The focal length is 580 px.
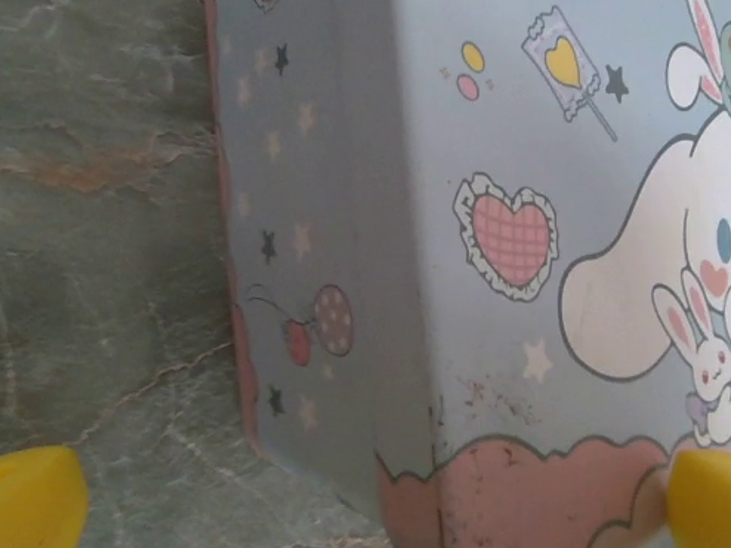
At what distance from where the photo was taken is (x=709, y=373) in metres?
0.10

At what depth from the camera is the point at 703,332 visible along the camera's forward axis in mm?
101

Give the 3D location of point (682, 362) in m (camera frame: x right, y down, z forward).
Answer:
(0.053, 0.015, 0.098)

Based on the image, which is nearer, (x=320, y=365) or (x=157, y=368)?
(x=320, y=365)

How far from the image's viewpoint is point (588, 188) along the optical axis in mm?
85

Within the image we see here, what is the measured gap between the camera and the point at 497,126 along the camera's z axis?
0.08m

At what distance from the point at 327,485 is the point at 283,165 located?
55mm

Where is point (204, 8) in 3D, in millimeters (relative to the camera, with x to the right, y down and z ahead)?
(-37, -61, 132)

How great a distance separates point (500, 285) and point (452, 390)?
0.050 ft

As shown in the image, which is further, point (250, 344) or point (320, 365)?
point (250, 344)

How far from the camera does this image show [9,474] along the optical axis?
8.0cm

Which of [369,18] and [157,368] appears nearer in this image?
[369,18]

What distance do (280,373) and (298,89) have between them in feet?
0.17

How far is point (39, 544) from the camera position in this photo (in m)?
0.08

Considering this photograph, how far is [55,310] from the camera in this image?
4.48 inches

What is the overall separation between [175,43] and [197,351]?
0.225 ft

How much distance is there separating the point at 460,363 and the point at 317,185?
3.6 centimetres

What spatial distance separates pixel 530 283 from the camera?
0.256 feet

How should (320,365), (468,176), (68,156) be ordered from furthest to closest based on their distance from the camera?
(68,156)
(320,365)
(468,176)

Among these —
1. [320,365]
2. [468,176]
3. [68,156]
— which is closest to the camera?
[468,176]

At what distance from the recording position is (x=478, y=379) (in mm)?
72

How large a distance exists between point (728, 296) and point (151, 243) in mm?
115

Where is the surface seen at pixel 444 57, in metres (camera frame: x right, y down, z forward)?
(0.010, -0.027, 0.071)
